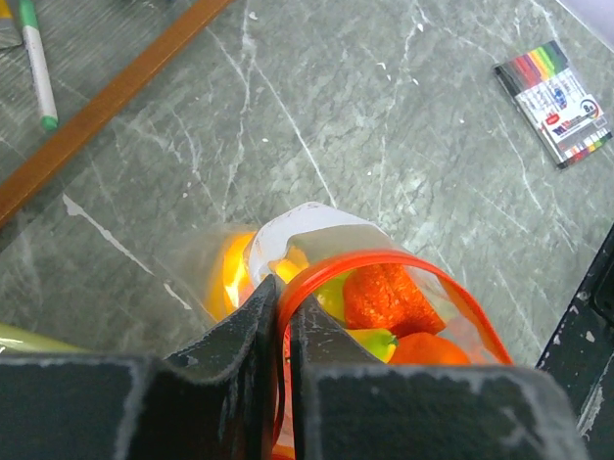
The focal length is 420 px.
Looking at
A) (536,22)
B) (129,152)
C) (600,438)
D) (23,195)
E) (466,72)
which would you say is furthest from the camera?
(536,22)

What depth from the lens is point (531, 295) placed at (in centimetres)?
43.6

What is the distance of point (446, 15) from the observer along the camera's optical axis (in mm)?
504

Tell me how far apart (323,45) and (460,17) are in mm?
187

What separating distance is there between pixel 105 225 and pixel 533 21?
1.837 feet

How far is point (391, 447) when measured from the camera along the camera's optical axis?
30 millimetres

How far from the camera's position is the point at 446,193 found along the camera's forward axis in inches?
17.38

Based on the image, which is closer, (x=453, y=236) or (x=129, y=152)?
(x=129, y=152)

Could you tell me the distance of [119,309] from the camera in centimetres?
33.9

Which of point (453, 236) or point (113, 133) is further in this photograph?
point (453, 236)

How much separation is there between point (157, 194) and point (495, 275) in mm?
338

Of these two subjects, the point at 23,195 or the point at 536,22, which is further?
the point at 536,22

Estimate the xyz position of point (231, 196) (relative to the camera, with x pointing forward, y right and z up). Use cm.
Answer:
(38.6, -6.9, 3.1)

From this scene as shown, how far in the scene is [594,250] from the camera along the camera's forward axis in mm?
470

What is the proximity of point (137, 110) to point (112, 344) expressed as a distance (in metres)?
0.207

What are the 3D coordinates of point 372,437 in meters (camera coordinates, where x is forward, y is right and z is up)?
(0.031, 0.005, -0.015)

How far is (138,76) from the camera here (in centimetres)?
36.9

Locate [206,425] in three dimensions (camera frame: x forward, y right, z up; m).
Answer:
(0.049, -0.012, -0.023)

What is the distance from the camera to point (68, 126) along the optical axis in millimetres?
343

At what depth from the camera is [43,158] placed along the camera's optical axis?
333mm

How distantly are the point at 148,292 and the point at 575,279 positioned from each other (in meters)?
0.434

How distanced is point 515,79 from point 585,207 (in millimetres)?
166

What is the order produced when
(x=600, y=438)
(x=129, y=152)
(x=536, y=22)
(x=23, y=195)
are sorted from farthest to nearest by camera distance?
(x=536, y=22) > (x=600, y=438) > (x=129, y=152) > (x=23, y=195)
